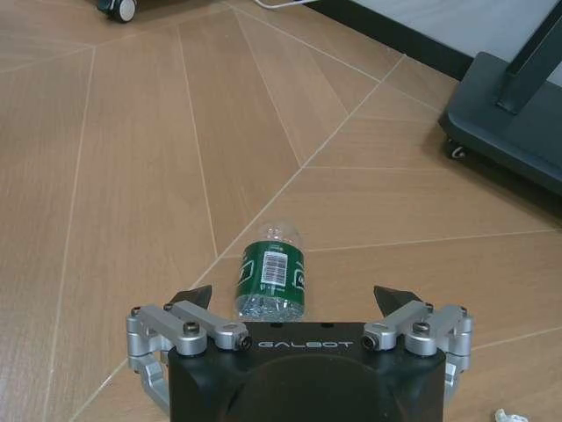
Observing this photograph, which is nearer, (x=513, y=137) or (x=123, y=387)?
(x=123, y=387)

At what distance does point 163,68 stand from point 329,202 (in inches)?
14.72

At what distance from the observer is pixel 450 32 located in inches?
33.40

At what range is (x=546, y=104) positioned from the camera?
67.7 centimetres

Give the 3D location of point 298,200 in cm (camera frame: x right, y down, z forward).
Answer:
(2.9, -1.7, 45.3)

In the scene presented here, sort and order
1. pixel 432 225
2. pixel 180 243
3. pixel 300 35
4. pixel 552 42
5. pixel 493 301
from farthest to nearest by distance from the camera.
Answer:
1. pixel 300 35
2. pixel 552 42
3. pixel 432 225
4. pixel 493 301
5. pixel 180 243

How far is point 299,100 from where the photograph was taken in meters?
0.63

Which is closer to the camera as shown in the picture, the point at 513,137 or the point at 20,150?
the point at 20,150

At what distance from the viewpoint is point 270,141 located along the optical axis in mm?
524

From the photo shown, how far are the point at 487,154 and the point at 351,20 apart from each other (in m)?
0.61

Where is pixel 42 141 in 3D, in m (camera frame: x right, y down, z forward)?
(-0.283, -0.087, 0.413)

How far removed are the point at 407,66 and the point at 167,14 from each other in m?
0.59

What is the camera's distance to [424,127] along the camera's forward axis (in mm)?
675

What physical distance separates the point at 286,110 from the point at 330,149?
11.2 centimetres

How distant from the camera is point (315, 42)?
0.83 metres

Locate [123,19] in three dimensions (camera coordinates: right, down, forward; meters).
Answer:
(-0.288, -0.367, 0.644)

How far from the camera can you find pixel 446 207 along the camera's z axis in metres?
0.52

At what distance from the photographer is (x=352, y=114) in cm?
63.9

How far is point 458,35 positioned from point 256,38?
50.7cm

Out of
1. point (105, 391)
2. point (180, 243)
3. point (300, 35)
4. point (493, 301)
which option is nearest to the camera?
point (105, 391)

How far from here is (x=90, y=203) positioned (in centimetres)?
37.3

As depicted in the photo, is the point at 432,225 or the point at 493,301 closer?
the point at 493,301

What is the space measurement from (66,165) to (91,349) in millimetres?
225
